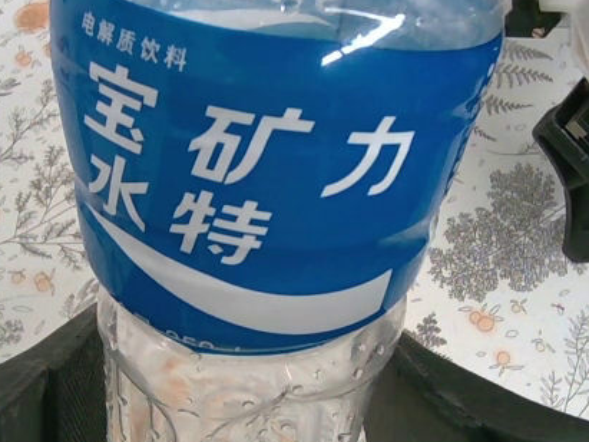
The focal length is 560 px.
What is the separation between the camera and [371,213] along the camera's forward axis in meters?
0.072

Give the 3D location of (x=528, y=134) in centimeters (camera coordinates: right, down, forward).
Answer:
(17.2, -6.4, 44.2)

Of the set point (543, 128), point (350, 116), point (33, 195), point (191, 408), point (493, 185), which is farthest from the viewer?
point (493, 185)

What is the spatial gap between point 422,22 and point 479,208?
14.53 inches

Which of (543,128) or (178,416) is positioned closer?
(178,416)

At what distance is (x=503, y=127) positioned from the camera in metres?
0.442

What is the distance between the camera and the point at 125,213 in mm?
70

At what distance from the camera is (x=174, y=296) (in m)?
0.074

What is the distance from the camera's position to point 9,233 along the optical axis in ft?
1.263

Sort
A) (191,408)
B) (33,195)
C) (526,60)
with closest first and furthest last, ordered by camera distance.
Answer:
(191,408) < (33,195) < (526,60)

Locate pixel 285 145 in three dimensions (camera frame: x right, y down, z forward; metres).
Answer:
(-0.001, -0.008, 0.062)

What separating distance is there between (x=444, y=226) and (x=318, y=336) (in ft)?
1.122

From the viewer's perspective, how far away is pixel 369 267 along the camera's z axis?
0.262 feet

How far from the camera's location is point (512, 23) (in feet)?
0.993

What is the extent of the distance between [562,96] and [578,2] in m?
0.191

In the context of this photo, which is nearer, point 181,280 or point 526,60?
point 181,280

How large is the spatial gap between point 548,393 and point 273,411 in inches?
13.24

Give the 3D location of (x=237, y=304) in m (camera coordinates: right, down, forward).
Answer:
(-0.008, 0.011, 0.074)

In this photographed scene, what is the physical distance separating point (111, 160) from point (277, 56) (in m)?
0.024

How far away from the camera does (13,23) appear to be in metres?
0.446

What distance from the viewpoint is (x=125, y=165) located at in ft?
0.216

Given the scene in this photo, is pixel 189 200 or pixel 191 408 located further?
pixel 191 408
